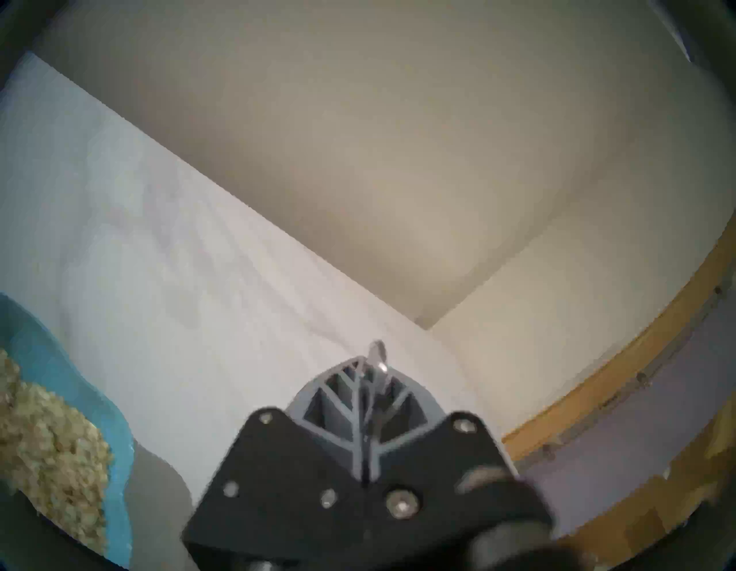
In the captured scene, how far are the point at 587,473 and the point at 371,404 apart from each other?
2122 millimetres

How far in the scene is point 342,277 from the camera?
2.714 feet

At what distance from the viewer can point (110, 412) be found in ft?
0.500

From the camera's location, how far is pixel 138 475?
0.562 feet

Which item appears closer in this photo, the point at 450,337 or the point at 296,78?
the point at 296,78

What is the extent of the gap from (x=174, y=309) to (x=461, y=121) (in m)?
0.883

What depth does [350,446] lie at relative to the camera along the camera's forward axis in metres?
0.068

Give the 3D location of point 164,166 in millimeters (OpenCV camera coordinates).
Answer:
(-407, -238, 506)

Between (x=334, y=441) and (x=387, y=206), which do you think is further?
(x=387, y=206)

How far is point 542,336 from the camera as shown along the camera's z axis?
958mm

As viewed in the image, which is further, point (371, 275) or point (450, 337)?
point (450, 337)

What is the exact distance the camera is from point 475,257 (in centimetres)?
115.0

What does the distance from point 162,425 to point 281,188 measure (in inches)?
28.19

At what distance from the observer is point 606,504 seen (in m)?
1.188

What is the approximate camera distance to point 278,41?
1.906 feet

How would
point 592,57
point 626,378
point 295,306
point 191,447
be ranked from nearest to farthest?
point 191,447, point 295,306, point 592,57, point 626,378

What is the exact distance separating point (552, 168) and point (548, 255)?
13.29 inches

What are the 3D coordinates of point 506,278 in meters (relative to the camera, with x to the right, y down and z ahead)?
(0.601, -0.024, 1.173)

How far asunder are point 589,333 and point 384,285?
2.436 feet

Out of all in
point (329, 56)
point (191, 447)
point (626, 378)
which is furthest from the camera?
point (626, 378)

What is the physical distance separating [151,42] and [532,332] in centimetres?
145.3

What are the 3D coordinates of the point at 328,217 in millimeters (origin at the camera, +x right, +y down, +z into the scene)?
(-121, -216, 893)

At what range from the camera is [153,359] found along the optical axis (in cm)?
25.4
